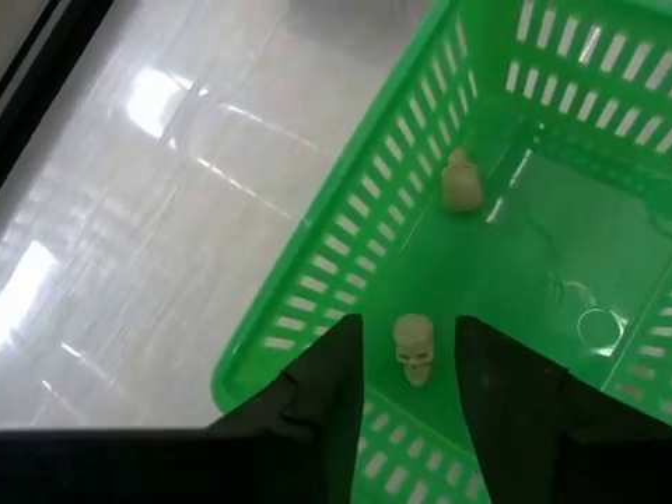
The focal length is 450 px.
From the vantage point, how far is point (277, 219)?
0.636 ft

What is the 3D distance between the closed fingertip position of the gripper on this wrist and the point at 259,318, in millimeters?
43

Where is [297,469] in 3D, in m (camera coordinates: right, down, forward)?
(-0.004, 0.022, 0.046)

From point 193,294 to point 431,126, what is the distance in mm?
121

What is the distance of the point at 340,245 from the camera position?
144 mm

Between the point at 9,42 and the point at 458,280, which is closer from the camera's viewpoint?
the point at 458,280

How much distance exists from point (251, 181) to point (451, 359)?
11.2cm

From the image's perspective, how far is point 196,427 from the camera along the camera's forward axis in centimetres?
18.8

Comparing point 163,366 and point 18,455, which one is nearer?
point 18,455

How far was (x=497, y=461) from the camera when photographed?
0.077 m

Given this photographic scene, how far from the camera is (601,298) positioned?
148 mm

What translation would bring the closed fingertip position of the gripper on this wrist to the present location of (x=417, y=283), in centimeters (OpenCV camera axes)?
(1.3, -0.8, 6.0)

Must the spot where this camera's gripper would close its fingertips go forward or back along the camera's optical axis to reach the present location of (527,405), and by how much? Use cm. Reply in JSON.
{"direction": "back", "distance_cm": 4.3}

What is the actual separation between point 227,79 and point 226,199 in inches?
2.32

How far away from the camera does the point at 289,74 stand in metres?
0.206

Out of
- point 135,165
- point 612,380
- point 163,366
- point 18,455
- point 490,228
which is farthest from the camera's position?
point 135,165

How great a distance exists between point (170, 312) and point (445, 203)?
0.126 meters

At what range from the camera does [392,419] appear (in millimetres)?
157

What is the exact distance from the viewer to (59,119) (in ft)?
0.801

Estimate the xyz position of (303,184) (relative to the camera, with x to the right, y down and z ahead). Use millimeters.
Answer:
(-14, -29, 193)

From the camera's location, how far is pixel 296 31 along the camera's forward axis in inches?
8.23

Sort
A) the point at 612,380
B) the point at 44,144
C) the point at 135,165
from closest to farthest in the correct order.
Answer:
1. the point at 612,380
2. the point at 135,165
3. the point at 44,144

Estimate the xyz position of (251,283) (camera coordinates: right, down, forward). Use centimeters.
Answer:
(-3.5, 1.3, 19.2)

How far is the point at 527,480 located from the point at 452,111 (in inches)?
4.97

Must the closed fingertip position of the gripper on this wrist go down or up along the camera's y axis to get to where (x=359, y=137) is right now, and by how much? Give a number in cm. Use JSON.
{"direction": "up", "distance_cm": 5.2}

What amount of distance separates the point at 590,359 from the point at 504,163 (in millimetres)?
76

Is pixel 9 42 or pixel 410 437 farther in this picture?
pixel 9 42
